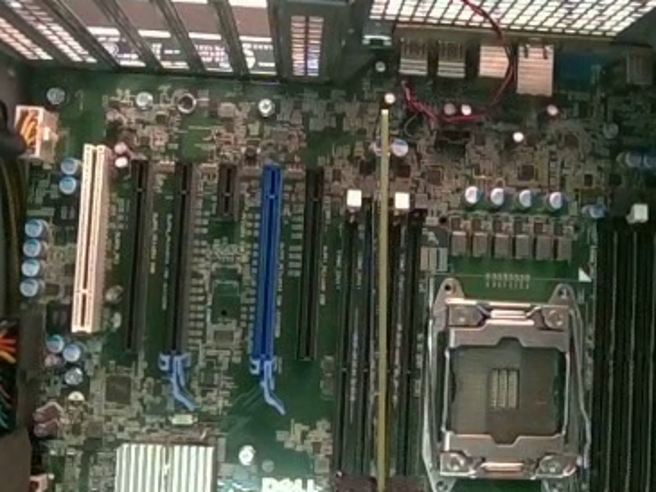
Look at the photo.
**Question:** Let me know the depth of the motherboard @ (220, 379).
**Answer:** 339 millimeters or so.

**Question:** For this image, determine the depth of the spot at pixel (363, 85).
**Answer:** It's 346 millimeters away.

**Question:** Quick check: how far is the spot at pixel (549, 200) from the motherboard @ (220, 379)?
**Answer:** I'd say 180 millimeters.

**Question:** What's the distance from my viewpoint to the spot at pixel (644, 178)?
**Answer:** That's 348 millimeters.

